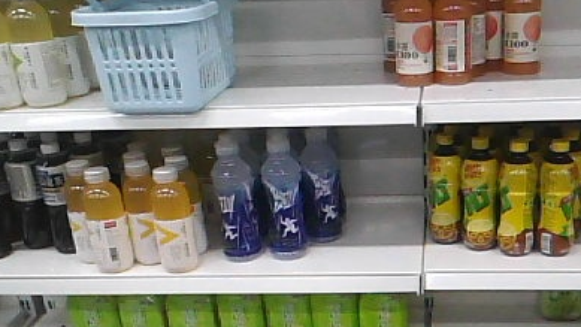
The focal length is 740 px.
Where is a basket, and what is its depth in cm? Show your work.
Location: (156, 42)
Edges: (87, 44), (223, 41)
Apparent span = sqrt((223 - 87)**2 + (44 - 41)**2) = 136 px
Actual span ~ 20.9 cm
Distance from the camera = focal length * actual span / apparent span = 740 * 20.9 / 136 = 113.7 cm
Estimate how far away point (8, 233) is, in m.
1.42
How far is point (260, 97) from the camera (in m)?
1.22
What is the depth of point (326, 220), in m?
1.40
